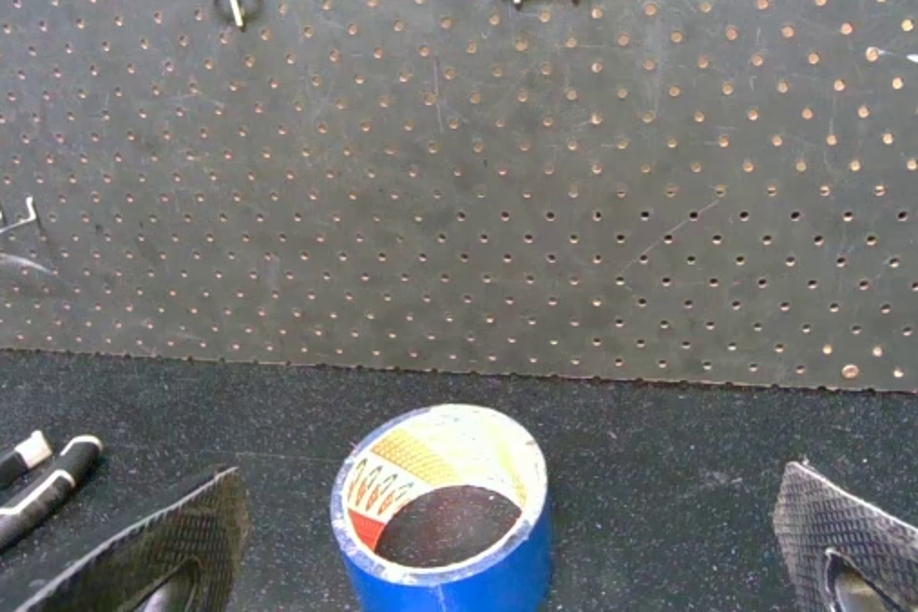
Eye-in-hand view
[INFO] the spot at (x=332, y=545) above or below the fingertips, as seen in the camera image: below
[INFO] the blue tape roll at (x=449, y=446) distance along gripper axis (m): 0.13
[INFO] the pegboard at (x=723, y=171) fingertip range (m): 0.26
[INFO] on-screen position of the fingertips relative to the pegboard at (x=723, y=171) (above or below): below
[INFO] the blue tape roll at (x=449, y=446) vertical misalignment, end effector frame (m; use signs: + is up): -0.12
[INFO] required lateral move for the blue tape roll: left
